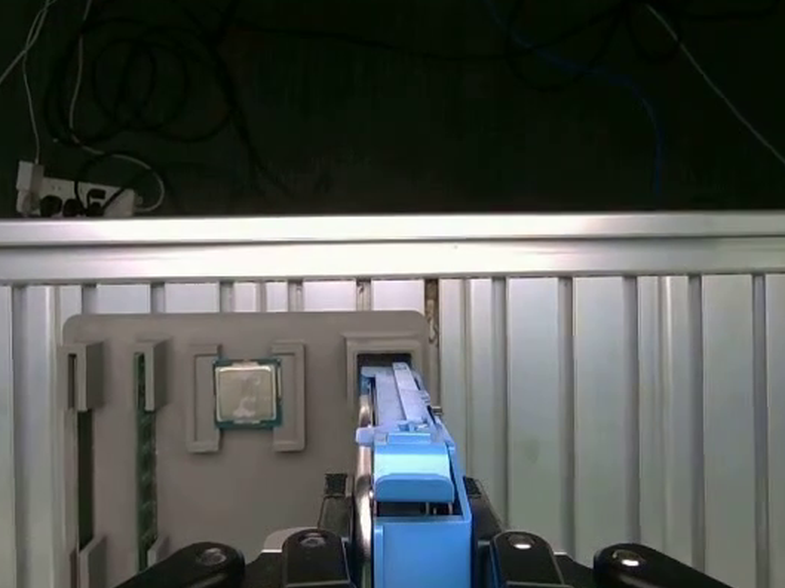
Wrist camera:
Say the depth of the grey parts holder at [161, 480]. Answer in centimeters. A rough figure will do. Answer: 33 centimeters.
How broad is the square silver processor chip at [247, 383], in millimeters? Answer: 35 millimeters.
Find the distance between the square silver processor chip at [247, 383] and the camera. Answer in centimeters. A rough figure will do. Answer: 32 centimeters.
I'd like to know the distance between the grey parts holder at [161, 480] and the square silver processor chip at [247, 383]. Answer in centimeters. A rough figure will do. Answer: 8 centimeters.
